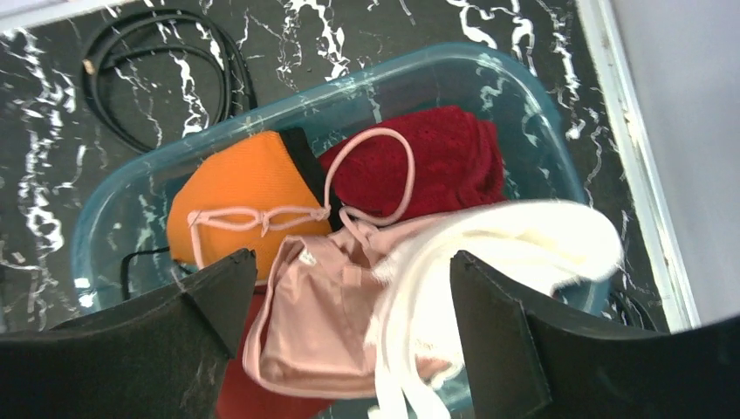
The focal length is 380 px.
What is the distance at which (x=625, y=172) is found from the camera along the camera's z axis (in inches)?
14.32

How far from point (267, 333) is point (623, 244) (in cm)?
33.5

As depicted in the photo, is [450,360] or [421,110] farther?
[421,110]

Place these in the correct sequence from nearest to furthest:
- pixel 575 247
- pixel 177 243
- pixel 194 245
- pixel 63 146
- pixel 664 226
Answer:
pixel 575 247
pixel 194 245
pixel 177 243
pixel 63 146
pixel 664 226

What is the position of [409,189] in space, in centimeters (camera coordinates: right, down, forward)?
(2.8, -1.7, 27.6)

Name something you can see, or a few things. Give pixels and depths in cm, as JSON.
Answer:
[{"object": "basket", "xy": [420, 65], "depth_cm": 27.1}, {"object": "white bra", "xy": [498, 253], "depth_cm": 21.9}]

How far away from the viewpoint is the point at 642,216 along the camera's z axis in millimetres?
365

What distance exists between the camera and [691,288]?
1.209ft

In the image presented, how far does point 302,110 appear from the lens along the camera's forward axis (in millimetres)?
269

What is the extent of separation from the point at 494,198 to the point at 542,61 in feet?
0.58

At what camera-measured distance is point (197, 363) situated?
0.10 metres

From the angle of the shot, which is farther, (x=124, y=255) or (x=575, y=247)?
(x=124, y=255)

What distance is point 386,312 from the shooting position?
21.9 cm

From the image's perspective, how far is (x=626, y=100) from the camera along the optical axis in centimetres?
36.6

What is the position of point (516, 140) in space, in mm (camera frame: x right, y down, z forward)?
(136, -68, 352)

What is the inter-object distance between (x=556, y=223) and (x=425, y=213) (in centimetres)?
8.9

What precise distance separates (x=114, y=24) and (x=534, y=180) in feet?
1.36

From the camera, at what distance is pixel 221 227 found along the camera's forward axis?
0.861ft
